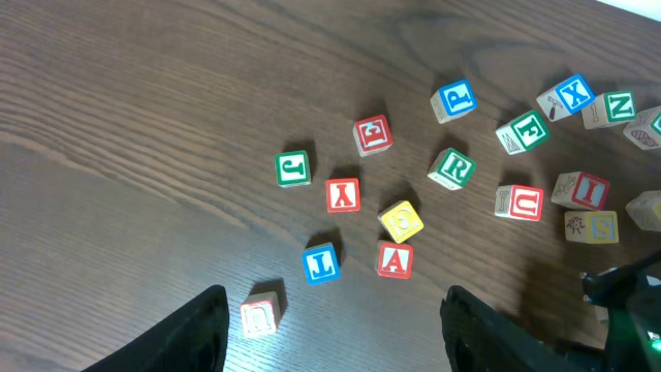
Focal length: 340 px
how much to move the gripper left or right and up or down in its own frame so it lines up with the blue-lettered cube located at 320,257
Go 1.1 cm left and 12.3 cm down.
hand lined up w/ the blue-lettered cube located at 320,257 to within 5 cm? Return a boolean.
False
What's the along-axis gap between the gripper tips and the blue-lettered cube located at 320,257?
17.8 cm along the approach axis.
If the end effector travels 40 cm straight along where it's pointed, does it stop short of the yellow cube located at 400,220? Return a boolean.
False
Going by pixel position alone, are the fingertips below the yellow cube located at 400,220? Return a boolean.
True.
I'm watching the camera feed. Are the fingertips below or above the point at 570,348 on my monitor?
In the picture, the fingertips are above the point at 570,348.
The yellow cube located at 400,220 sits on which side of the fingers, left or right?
It's right for the yellow cube located at 400,220.
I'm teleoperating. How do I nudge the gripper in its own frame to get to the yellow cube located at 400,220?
Move the gripper 6.3 cm right, 9.4 cm down and 19.6 cm forward.
